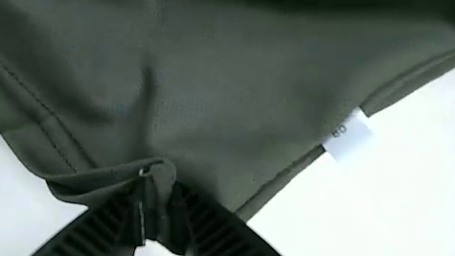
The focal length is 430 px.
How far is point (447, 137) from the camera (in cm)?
18.1
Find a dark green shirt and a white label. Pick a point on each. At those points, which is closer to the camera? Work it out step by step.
Dark green shirt: pixel (193, 44), depth ≈ 15.6 cm
White label: pixel (349, 137), depth ≈ 17.9 cm
Depths: 15.6 < 17.9
Answer: dark green shirt
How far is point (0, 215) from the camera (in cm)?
18.9
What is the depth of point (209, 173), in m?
0.163
